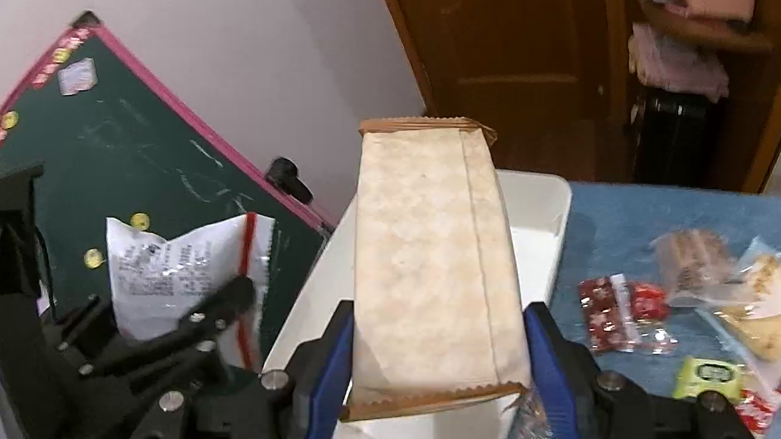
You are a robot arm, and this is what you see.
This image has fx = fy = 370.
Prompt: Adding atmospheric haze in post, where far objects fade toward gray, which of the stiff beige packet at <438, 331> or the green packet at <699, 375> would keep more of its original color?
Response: The stiff beige packet

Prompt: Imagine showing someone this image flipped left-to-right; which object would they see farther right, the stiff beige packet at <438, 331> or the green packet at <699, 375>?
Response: The stiff beige packet

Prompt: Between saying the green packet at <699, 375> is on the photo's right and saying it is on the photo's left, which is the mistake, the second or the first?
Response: The second

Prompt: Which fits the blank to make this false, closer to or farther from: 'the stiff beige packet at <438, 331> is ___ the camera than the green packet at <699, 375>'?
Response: Farther from

